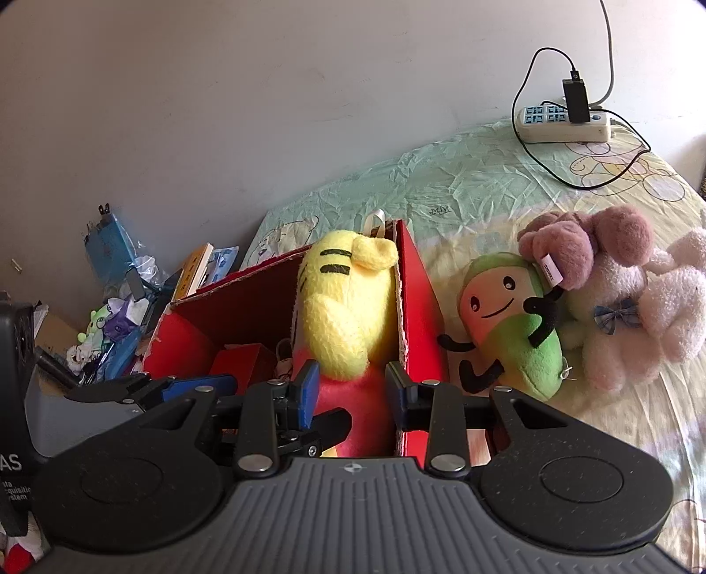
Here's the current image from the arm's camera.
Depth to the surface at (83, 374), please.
About 76.4 cm
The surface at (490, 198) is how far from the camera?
About 41.9 cm
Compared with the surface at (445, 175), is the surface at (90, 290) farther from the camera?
Yes
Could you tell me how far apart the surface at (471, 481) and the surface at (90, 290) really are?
About 147.6 cm
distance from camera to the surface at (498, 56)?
About 45.8 cm
